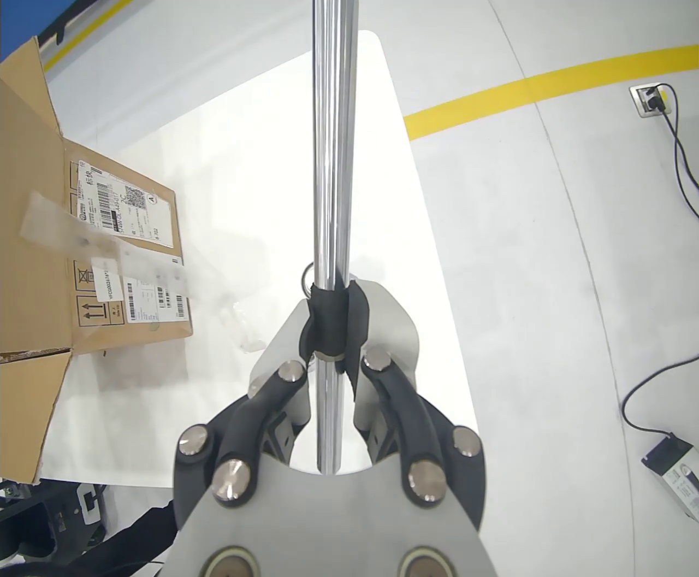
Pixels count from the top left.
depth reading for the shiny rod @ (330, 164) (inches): 4
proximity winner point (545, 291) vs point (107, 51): point (545, 291)
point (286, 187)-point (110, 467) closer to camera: point (286, 187)
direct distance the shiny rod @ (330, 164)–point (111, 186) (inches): 14
